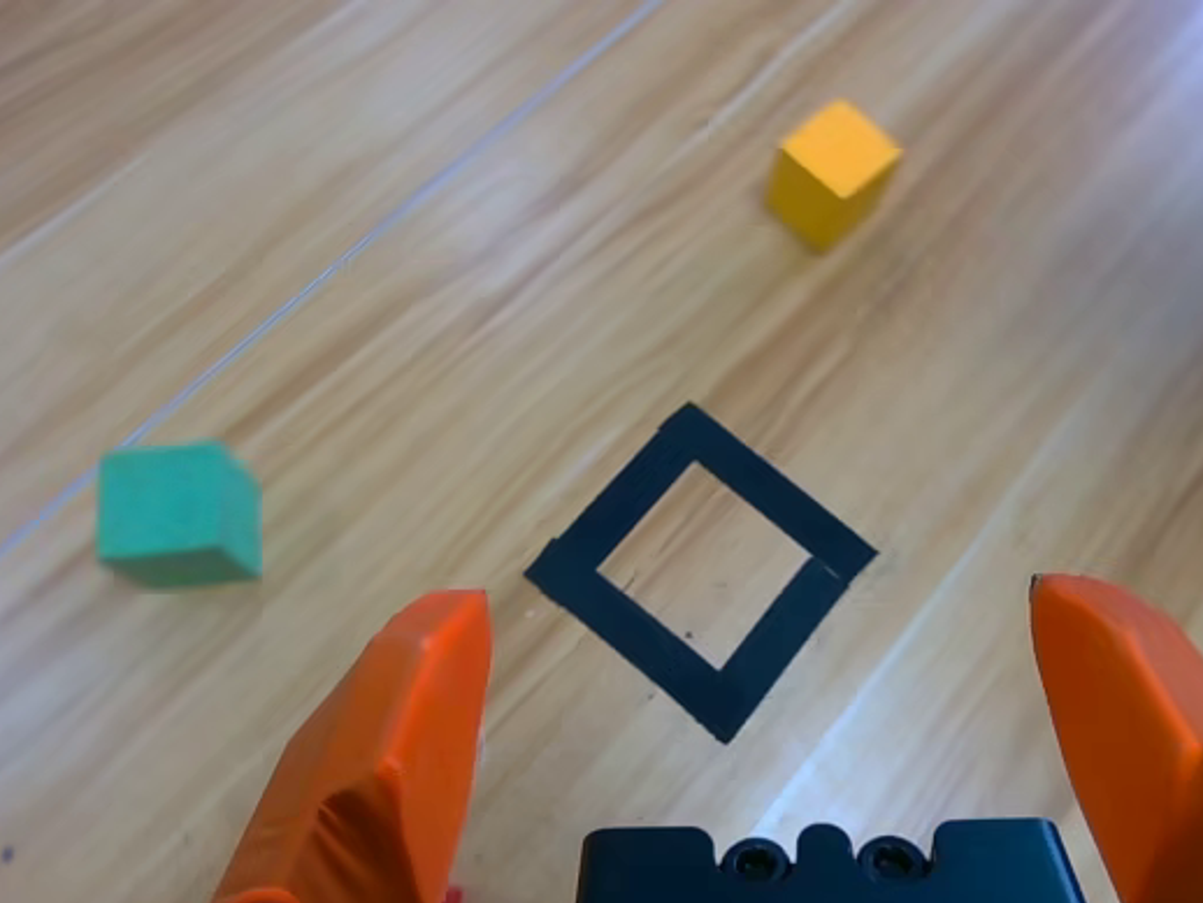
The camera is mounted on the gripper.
Looking at the green cube at (x=179, y=504) and the yellow cube at (x=834, y=163), the one further back is the yellow cube.
Taking depth into account, the yellow cube at (x=834, y=163) and the green cube at (x=179, y=504) are 28.8 centimetres apart.
The yellow cube at (x=834, y=163) measures 5.5 centimetres across.
